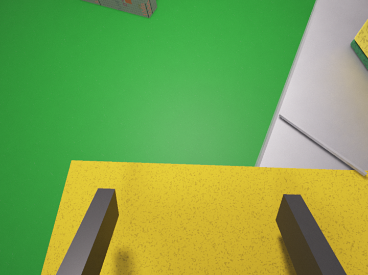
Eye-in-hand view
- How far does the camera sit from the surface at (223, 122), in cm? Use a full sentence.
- Measured from the camera, the surface at (223, 122) is 111.0 centimeters away.
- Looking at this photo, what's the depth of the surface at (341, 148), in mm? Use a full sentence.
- The distance from the camera to the surface at (341, 148) is 187 millimeters.
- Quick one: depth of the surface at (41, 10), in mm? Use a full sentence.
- Along the camera's viewing axis, the surface at (41, 10) is 1562 millimeters out.
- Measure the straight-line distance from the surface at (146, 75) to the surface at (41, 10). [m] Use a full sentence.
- The vector from the surface at (146, 75) to the surface at (41, 10) has a length of 0.928 meters.
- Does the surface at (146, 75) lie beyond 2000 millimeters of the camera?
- nope
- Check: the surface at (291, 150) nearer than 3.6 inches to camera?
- nope
